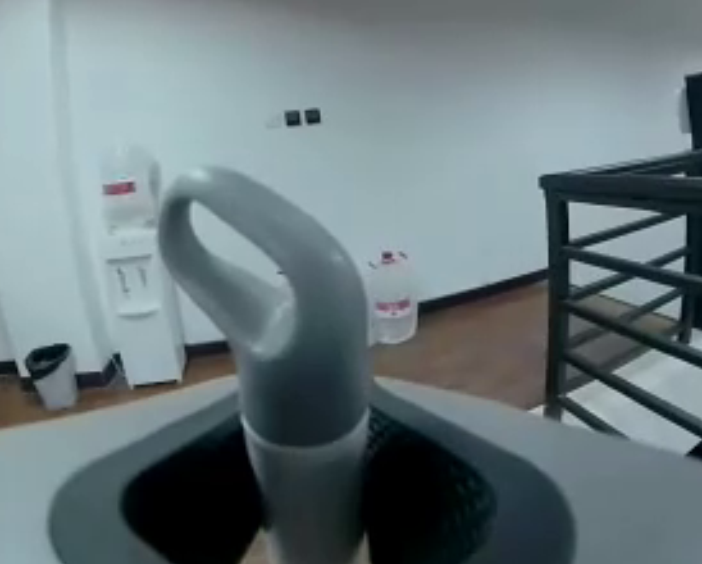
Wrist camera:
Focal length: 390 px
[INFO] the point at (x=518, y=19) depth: 2.2 meters
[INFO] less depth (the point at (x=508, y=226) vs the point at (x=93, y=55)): the point at (x=93, y=55)
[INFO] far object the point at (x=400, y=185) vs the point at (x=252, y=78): the point at (x=400, y=185)
